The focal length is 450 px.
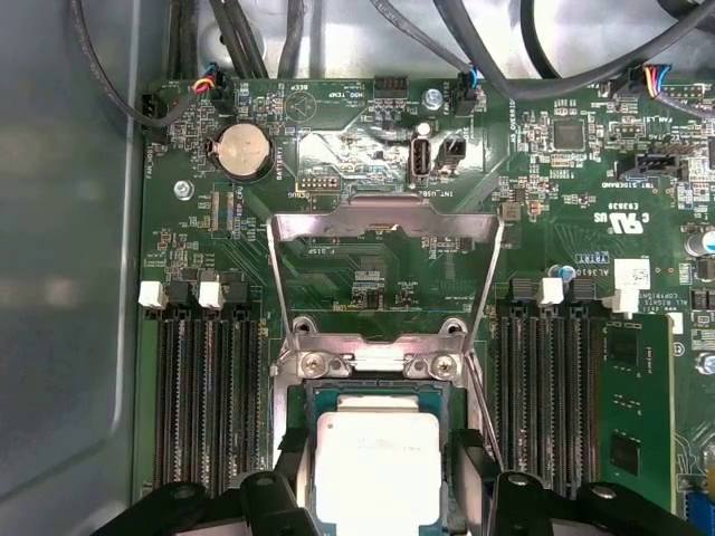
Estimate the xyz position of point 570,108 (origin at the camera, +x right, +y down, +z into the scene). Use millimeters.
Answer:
(82, -63, 168)

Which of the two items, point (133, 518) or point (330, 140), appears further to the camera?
point (330, 140)

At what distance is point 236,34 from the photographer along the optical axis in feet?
0.598

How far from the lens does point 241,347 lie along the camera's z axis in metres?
0.162

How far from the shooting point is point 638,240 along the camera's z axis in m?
0.164

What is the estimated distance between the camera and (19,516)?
0.114 m

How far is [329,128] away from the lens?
0.555ft

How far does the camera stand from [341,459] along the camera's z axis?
153 mm

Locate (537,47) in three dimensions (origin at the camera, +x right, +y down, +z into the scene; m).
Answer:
(0.071, -0.088, 0.171)

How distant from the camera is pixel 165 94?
0.171m

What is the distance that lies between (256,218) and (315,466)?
9.2cm

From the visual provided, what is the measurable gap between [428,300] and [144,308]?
101 mm

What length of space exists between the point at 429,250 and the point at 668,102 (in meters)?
0.096

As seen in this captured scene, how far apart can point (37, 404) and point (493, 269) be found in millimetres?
149

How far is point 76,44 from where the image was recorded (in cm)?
13.4

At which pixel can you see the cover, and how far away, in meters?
[387,221], 0.164 meters

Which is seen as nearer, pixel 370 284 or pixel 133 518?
pixel 133 518
